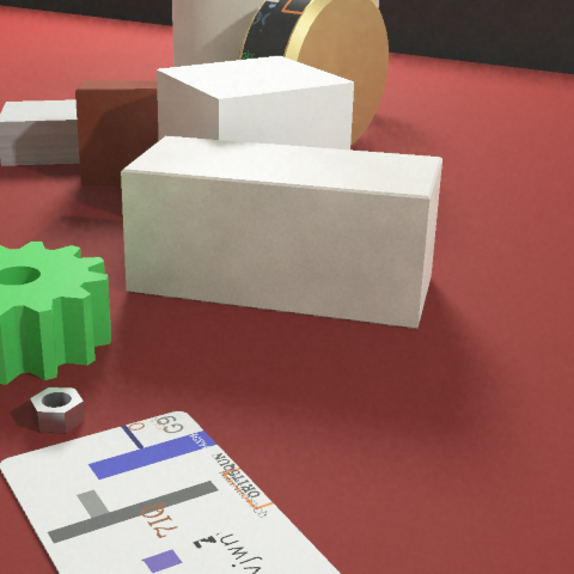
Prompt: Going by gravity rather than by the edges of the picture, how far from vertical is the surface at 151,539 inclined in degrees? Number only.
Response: 90

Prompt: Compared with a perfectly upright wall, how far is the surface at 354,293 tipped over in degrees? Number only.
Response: 0

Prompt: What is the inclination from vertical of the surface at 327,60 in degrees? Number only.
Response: 0

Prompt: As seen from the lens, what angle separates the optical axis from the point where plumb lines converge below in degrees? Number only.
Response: 66

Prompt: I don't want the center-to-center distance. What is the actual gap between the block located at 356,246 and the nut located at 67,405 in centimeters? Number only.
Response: 7.7

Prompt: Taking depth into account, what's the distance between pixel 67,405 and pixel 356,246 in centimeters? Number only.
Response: 10.9

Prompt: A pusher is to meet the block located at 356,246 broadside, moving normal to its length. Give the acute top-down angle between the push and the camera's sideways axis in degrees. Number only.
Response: 78

